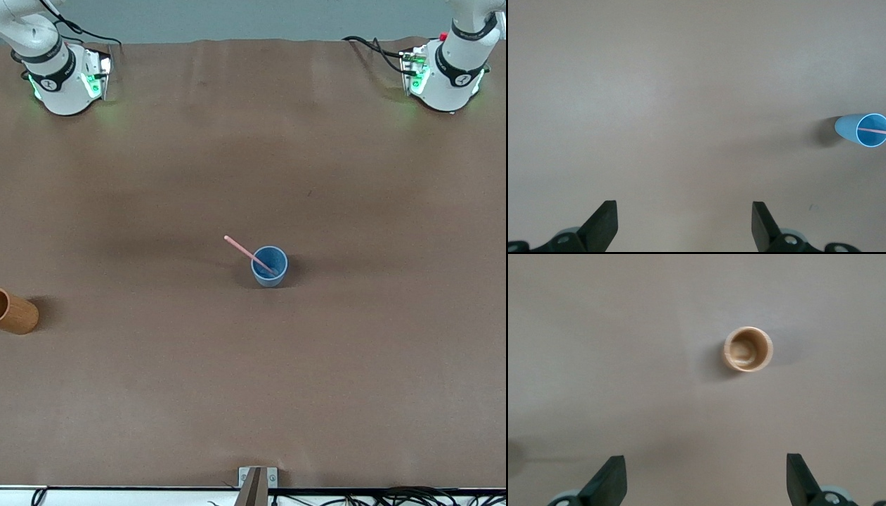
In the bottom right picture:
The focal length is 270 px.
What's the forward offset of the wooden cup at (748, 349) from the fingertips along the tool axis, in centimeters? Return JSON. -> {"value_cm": 43.3}
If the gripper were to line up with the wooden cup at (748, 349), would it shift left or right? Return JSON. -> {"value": "right"}
